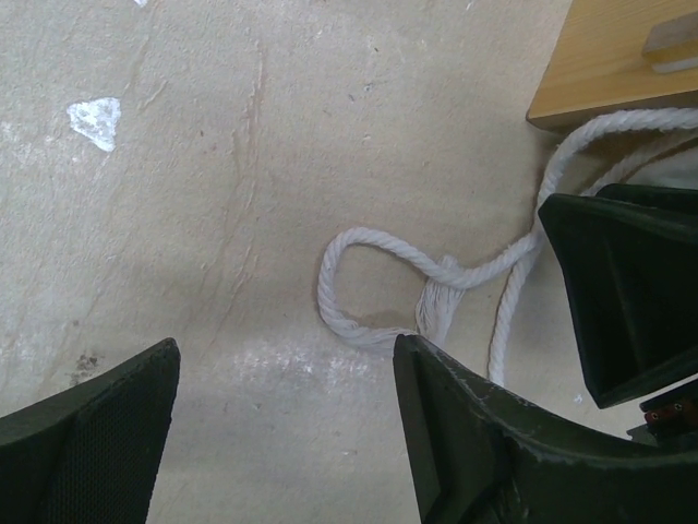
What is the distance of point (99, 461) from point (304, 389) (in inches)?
4.46

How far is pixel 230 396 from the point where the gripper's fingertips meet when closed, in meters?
0.055

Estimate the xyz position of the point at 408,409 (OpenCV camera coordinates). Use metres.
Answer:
(0.017, 0.044, 0.140)

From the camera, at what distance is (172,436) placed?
178 mm

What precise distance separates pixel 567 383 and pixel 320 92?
0.615 ft

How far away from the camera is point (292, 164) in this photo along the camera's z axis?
17.6 cm

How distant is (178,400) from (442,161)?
14.3 centimetres

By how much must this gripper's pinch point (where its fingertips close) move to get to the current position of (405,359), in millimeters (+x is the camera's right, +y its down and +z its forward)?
(35, 4, -2)

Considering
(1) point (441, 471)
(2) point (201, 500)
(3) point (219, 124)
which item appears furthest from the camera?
(2) point (201, 500)

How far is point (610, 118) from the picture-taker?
171 mm

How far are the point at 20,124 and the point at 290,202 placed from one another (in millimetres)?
93

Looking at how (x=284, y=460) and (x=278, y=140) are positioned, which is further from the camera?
(x=284, y=460)

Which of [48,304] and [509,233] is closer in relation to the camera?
[48,304]

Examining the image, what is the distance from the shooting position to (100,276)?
0.159 metres

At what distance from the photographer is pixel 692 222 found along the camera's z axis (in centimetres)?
13.7

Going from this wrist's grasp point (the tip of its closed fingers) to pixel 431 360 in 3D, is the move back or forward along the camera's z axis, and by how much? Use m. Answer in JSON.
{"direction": "back", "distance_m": 0.026}

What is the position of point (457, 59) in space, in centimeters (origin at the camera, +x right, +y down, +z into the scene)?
(4.3, -8.2, 19.2)

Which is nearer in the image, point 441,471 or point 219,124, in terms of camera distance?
point 441,471

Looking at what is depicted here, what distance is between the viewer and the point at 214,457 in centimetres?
18.5

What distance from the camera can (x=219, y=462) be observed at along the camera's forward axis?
186 millimetres

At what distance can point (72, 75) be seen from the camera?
0.479 ft

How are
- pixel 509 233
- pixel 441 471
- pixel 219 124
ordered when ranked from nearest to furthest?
pixel 441 471
pixel 219 124
pixel 509 233

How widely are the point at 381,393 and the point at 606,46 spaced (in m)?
0.162

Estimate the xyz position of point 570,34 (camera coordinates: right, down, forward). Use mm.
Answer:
(91, -93, 198)

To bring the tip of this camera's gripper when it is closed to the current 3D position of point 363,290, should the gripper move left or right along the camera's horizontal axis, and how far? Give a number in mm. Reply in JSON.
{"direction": "right", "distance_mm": 23}

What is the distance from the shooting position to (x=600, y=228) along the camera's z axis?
0.162 metres

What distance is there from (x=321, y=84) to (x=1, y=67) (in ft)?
0.344
